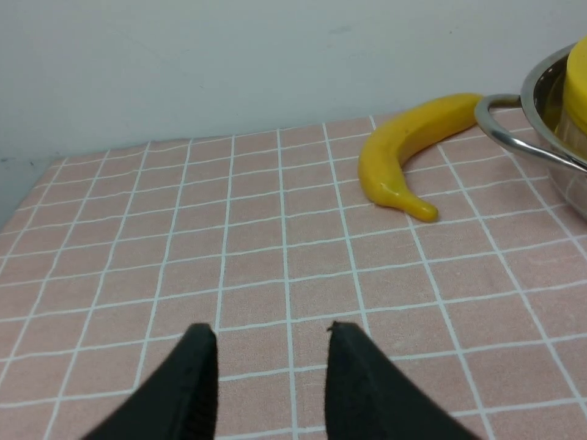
depth of the pot at column 583, row 184
a: 18.6in
b: 26.4in
c: 37.4in
d: 13.1in
d
depth of the point at column 559, row 219
a: 7.3in
b: 31.9in
c: 15.3in
c
depth of the point at column 30, row 392
a: 12.5in
b: 60.4in
c: 21.1in
d: 35.7in
a
depth of the point at column 469, row 222
a: 23.2in
b: 15.7in
c: 10.7in
d: 34.3in
b
depth of the point at column 175, row 274
a: 15.5in
b: 31.3in
c: 63.1in
a
depth of the point at column 285, row 344
a: 85.5in
b: 12.8in
c: 45.4in
d: 24.1in
b
Please report the distance between the lens and the point at column 561, row 134.
a: 31.5in
b: 15.1in
b
Can you tell how far the point at column 276, row 141 is from the camera?
a: 21.4in
b: 30.2in
a
